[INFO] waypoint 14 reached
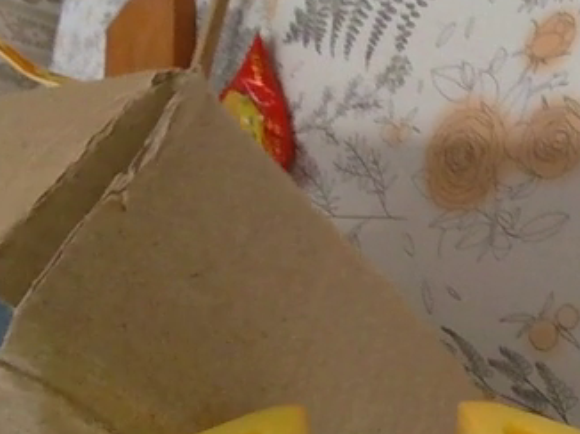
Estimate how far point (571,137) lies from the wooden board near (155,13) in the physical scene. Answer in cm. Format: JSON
{"answer_cm": 36.6}

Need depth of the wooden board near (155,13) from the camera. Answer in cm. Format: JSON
{"answer_cm": 51.4}

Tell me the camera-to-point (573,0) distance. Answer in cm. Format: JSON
{"answer_cm": 23.7}

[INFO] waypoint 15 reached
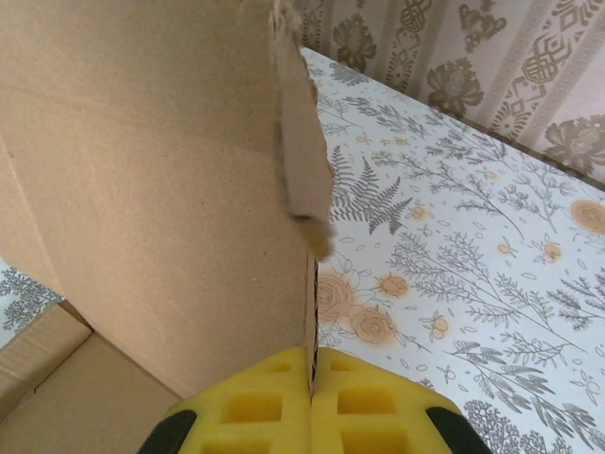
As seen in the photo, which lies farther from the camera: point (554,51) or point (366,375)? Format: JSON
{"answer": "point (554,51)"}

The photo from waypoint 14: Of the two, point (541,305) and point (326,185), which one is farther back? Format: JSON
{"answer": "point (326,185)"}

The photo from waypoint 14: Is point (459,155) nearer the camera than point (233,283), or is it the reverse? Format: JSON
{"answer": "point (233,283)"}

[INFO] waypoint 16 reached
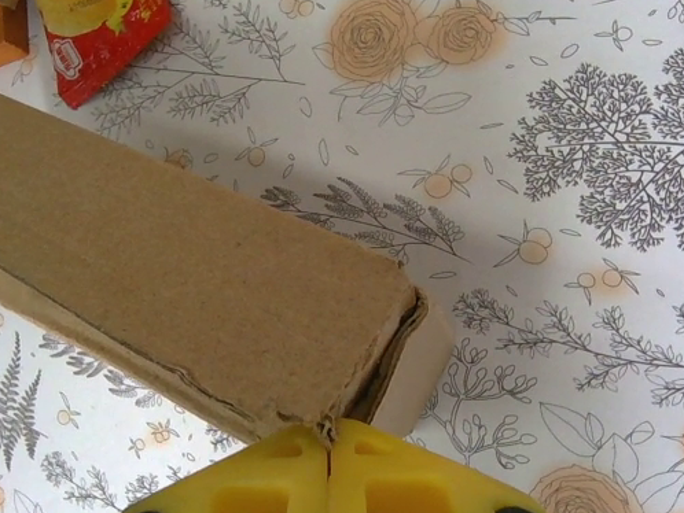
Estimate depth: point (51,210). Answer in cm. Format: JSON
{"answer_cm": 11.3}

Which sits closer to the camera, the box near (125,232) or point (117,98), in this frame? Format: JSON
{"answer": "box near (125,232)"}

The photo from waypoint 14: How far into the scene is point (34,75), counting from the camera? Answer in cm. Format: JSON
{"answer_cm": 47.4}

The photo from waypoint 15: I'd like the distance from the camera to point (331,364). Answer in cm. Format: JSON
{"answer_cm": 8.0}

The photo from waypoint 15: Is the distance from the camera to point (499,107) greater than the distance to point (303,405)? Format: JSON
{"answer": true}

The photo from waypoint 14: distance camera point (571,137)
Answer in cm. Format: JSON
{"answer_cm": 23.0}

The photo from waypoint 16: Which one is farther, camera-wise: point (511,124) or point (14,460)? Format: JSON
{"answer": "point (14,460)"}

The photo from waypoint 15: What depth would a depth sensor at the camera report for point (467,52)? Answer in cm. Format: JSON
{"answer_cm": 38.4}

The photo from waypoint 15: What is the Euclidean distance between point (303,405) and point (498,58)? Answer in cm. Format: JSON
{"answer_cm": 41.1}

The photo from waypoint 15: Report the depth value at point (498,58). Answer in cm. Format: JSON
{"answer_cm": 36.7}

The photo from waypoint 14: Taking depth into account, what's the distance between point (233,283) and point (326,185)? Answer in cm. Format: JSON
{"answer_cm": 23.7}

